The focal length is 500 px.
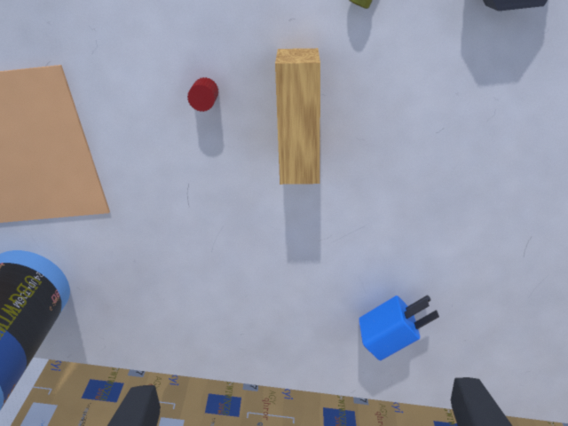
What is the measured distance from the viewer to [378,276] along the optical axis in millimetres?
355

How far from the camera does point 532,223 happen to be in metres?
0.330

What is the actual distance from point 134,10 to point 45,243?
0.570ft

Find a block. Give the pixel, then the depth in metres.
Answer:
(298,114), 0.261 metres

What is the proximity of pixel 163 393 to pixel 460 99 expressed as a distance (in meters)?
0.601

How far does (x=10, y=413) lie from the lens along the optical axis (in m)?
1.797

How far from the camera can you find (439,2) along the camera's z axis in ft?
0.867

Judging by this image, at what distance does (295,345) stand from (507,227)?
18.0 centimetres

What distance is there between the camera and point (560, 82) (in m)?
0.283

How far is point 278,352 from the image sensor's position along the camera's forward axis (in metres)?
0.395

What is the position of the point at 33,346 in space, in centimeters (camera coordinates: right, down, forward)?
(-15.8, 8.4, 31.7)

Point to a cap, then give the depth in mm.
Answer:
(202, 94), 277 mm

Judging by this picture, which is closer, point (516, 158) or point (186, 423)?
point (516, 158)

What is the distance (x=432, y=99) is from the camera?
29.1 centimetres

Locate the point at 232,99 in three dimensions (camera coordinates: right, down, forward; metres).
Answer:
(-0.031, -0.067, 0.294)

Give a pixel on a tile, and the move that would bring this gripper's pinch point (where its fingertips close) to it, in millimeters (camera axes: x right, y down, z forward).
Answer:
(11, 145), offset (-172, -84, 194)

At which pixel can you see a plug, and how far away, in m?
(393, 326), 0.340 m

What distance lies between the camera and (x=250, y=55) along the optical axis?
281mm

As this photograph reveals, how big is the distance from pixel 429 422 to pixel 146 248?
0.580 m

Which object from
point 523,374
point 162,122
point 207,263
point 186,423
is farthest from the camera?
point 186,423
